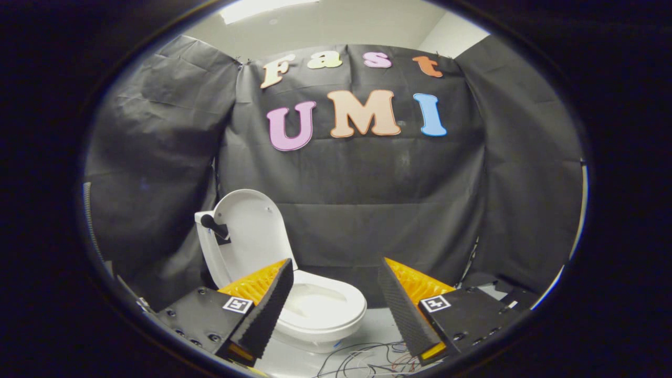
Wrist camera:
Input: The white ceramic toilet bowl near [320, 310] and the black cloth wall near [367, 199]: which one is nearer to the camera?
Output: The white ceramic toilet bowl.
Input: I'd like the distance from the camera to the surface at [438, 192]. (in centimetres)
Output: Around 74.1 cm.
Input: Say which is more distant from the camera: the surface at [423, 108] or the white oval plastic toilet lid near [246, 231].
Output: The surface at [423, 108].
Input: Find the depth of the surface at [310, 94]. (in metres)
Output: Around 0.746 m.
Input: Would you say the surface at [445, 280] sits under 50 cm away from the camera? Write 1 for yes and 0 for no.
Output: 0
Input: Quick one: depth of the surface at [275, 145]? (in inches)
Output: Around 32.8 in.
